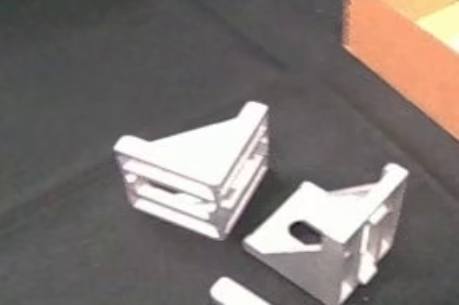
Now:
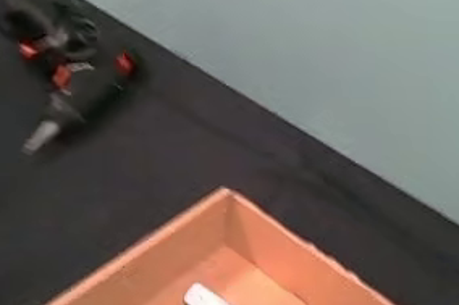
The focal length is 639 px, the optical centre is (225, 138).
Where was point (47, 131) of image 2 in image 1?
out of view
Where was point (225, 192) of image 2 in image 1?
out of view
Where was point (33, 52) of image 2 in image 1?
out of view
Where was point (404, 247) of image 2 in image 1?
out of view
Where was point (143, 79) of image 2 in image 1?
out of view
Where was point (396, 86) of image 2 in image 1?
out of view
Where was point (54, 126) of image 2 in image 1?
out of view
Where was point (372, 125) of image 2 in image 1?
out of view
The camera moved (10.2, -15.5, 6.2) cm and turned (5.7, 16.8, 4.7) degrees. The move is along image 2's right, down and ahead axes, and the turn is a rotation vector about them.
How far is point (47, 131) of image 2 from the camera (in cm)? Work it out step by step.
Match in image 1: out of view, so can't triangulate
Estimated depth ≈ 40.4 cm
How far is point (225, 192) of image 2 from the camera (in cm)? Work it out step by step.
Match in image 1: out of view, so can't triangulate
Estimated depth ≈ 33.9 cm
